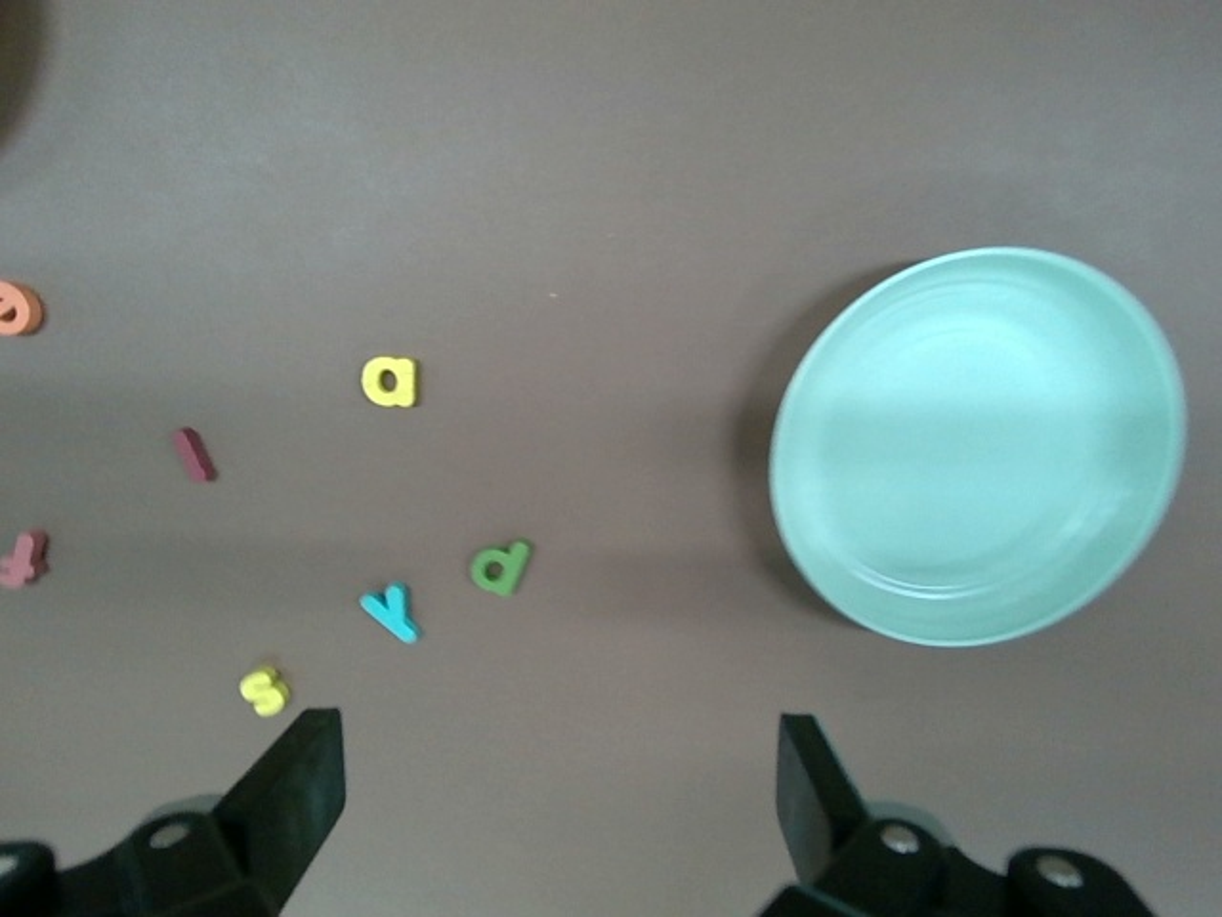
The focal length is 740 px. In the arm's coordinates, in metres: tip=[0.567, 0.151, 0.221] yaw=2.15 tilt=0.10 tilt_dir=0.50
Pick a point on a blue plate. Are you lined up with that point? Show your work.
Blue plate: at (978, 440)
Spot straight below the gripper: (593, 483)
Error right in the picture: about 0.198 m
Error up in the picture: about 0.021 m
Picture right, in the arm's axes = (cos(yaw), sin(yaw)) = (cos(2.15), sin(2.15)) = (-0.547, 0.837)
Picture up, in the arm's axes = (-sin(yaw), cos(yaw)) = (-0.837, -0.547)
Move = error right * picture right + error up * picture up = 0.198 * (-0.547, 0.837) + 0.021 * (-0.837, -0.547) = (-0.126, 0.154) m
Goal = tip + move = (0.567, 0.151) + (-0.126, 0.154) = (0.441, 0.305) m
Length of the move = sqrt((-0.126)^2 + 0.154^2) = 0.199 m
Lined up (within 0.02 m)? 0.199 >= 0.02, so no
